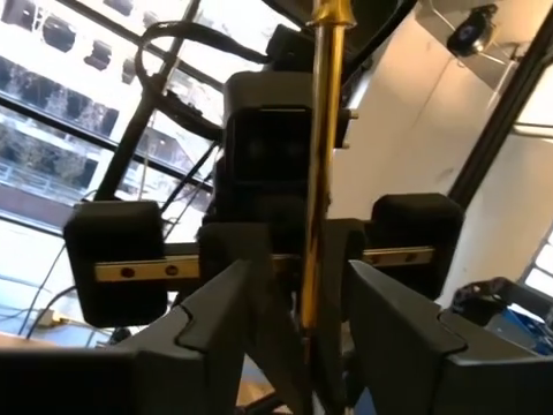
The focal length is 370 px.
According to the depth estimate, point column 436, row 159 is 3.33 m from the camera.
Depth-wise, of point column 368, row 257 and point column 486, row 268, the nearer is point column 368, row 257.
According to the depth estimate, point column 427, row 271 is 0.20 m from the camera.
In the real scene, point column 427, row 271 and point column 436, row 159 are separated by 3.43 m, point to point.
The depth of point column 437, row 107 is 3.22 m.
